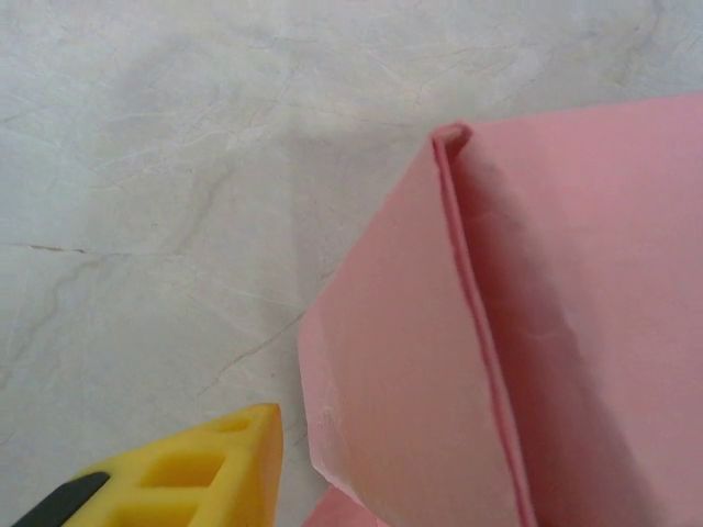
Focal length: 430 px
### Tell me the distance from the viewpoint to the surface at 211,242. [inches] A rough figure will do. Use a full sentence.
The camera is separated from the surface at 211,242 by 6 in.

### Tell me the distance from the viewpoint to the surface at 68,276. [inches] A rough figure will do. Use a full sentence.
The camera is separated from the surface at 68,276 by 6 in.

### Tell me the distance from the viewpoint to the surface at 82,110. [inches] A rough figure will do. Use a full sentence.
The camera is separated from the surface at 82,110 by 7 in.

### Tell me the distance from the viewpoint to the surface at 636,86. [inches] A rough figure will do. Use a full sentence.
The camera is separated from the surface at 636,86 by 9 in.

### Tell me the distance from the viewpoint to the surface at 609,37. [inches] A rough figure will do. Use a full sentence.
The camera is separated from the surface at 609,37 by 9 in.

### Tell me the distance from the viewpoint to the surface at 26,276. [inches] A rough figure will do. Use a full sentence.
The camera is separated from the surface at 26,276 by 6 in.

